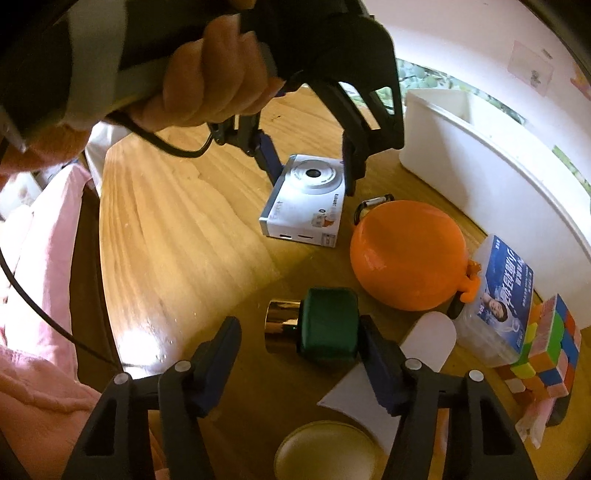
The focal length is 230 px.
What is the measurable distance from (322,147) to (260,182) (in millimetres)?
90

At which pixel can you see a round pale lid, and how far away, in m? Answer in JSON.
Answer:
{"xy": [325, 450], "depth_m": 0.082}

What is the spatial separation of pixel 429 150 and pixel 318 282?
163mm

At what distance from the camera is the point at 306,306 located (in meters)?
0.107

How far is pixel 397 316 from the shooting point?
0.135m

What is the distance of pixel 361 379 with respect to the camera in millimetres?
98

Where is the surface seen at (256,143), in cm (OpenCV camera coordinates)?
(-3.2, -8.9, 15.3)

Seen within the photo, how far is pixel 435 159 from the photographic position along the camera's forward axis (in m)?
0.171

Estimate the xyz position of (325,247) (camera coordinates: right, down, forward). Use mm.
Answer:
(19, -10, 165)

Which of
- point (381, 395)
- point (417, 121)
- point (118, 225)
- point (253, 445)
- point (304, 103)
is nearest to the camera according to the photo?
point (381, 395)

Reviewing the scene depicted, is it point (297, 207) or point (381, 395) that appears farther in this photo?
point (297, 207)

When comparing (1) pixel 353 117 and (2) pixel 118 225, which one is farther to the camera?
(2) pixel 118 225

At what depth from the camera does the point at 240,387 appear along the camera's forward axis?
11.6 cm

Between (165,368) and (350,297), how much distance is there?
0.126 m

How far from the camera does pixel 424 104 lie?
0.139 meters

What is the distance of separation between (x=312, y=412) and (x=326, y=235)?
4.42 inches

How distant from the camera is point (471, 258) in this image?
0.152 metres

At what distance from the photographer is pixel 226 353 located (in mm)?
89
